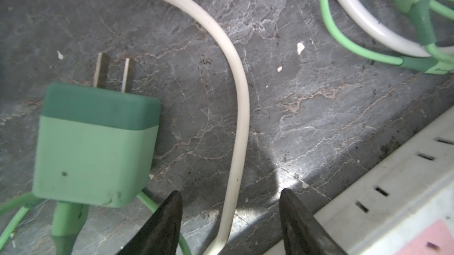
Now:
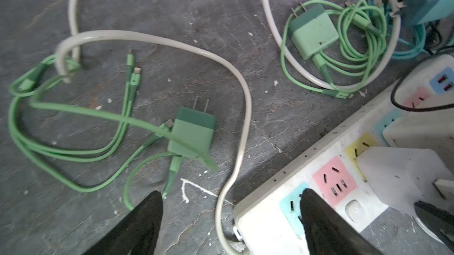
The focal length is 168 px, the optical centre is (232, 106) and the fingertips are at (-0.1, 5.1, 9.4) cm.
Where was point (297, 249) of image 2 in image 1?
out of view
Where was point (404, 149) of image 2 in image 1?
out of view
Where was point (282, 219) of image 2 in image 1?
out of view
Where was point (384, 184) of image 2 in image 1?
out of view
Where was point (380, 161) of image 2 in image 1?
out of view
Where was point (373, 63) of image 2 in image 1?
out of view
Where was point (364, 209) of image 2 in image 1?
out of view
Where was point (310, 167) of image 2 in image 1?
[382, 247]
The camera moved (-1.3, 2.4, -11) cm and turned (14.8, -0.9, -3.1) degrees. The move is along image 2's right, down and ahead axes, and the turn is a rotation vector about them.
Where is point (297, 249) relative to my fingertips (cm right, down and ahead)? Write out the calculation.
Match in image 1: out of view, so can't triangulate
Depth ≈ 15.6 cm
Right of the camera ≈ 6.1 cm
Down from the camera ≈ 12.5 cm
From the fingertips = (right, down, depth) - fingertips = (6.1, 12.5, 15.6) - (-0.1, 5.1, 9.4) = (6.2, 7.4, 6.2) cm
Between the fingers? no
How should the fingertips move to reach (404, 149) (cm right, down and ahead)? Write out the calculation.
Match in image 1: out of view, so can't triangulate
Depth ≈ 13.7 cm
Right of the camera = (x - centre x) · depth / focal length = (404 - 232) · 13.7 / 168 = 14.0 cm
Down from the camera = (y - centre y) · depth / focal length = (149 - 106) · 13.7 / 168 = 3.5 cm
From the fingertips = (right, down, depth) - fingertips = (14.0, 3.5, 13.7) - (-0.1, 5.1, 9.4) = (14.1, -1.6, 4.3) cm
Between the fingers? no
